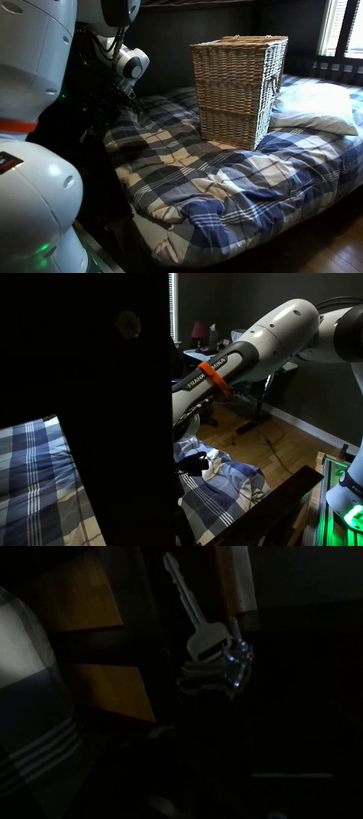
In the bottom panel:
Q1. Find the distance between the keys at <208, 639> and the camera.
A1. Estimated at 6.4 in.

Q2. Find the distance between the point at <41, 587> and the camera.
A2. Estimated at 12.3 in.

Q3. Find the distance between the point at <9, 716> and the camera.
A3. Estimated at 10.9 in.

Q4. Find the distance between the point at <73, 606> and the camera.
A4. Estimated at 11.3 in.

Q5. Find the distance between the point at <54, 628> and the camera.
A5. Estimated at 13.4 in.

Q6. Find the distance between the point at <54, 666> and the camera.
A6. Estimated at 12.7 in.

